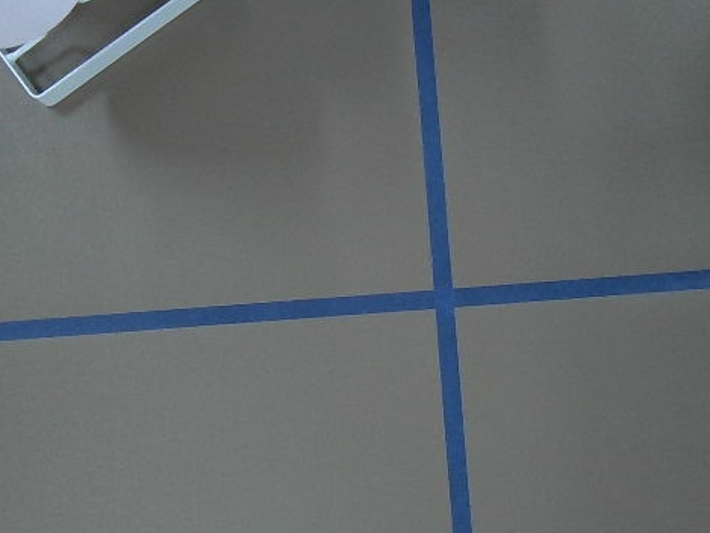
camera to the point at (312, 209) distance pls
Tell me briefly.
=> Approximately 0.376 m.
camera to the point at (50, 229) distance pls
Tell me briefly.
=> Approximately 0.383 m.
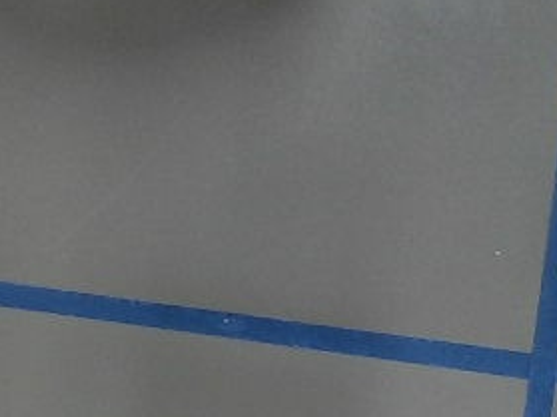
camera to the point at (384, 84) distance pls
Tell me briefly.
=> Approximately 0.364 m.
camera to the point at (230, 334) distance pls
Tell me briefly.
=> Approximately 0.359 m.
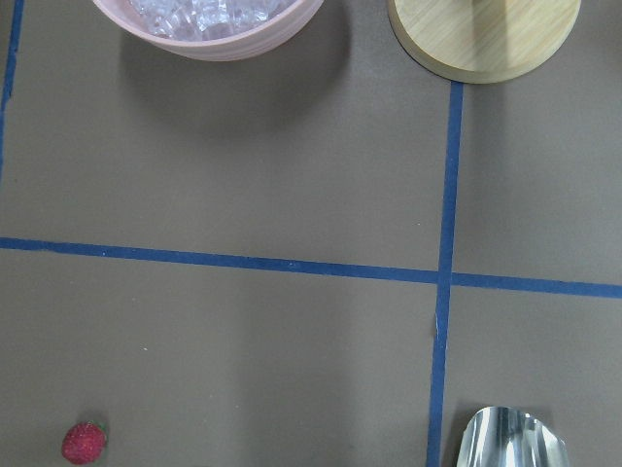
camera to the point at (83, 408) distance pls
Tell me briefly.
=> Approximately 0.384 m.
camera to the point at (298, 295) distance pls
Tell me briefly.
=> Approximately 0.367 m.
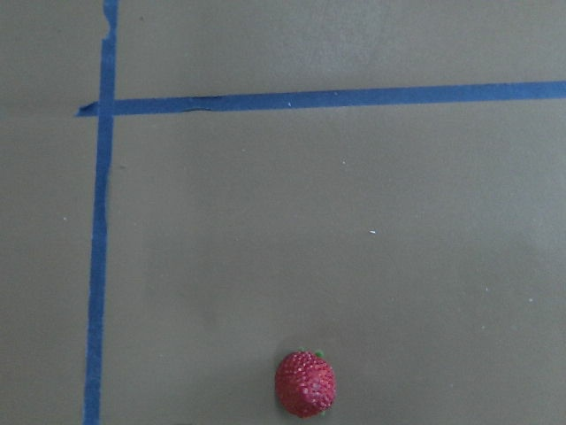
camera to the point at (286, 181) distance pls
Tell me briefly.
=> Approximately 0.238 m.
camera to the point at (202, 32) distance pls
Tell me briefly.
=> Approximately 0.251 m.
